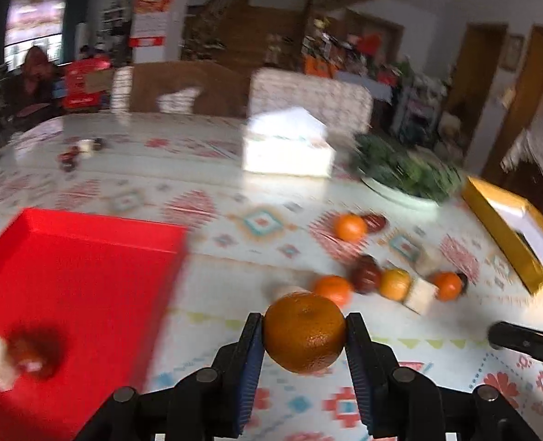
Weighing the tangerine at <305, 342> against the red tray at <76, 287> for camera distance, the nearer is the tangerine.
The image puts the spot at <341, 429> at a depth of 15.2 cm.
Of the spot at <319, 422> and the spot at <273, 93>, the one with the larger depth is the spot at <273, 93>.
